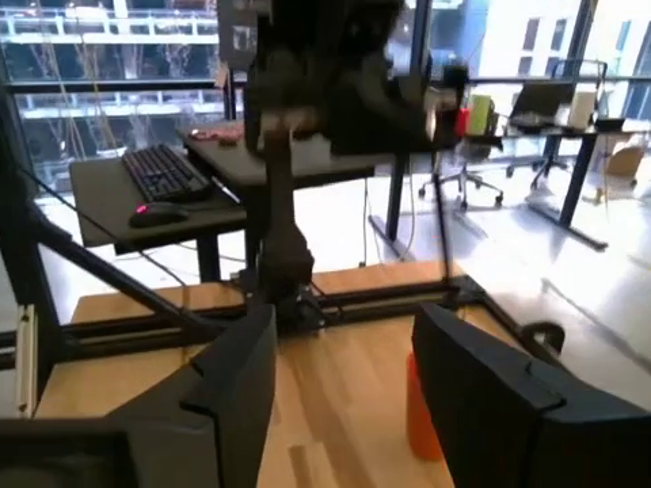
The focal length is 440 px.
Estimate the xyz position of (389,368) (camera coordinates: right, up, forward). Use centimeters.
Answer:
(9.7, -18.8, 66.9)

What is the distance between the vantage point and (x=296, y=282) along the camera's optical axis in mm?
706

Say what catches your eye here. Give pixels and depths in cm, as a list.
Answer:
- desk (328,395): 61.3 cm

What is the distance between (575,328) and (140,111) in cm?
323.9

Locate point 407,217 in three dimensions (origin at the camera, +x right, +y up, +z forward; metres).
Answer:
(0.615, 0.200, 3.342)

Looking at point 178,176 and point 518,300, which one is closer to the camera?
point 178,176

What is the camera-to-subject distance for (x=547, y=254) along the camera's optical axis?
9.618 ft

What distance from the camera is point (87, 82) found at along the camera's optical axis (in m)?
3.160

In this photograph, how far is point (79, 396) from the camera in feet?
1.928

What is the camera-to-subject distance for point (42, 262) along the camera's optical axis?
0.580 m

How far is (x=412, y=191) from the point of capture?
11.252ft

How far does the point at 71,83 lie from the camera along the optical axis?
3.134 m

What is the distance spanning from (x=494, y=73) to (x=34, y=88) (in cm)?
364.5

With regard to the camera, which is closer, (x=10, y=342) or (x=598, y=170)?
(x=10, y=342)

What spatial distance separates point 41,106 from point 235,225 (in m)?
3.012

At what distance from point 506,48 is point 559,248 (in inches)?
72.37

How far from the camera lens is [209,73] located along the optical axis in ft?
11.047
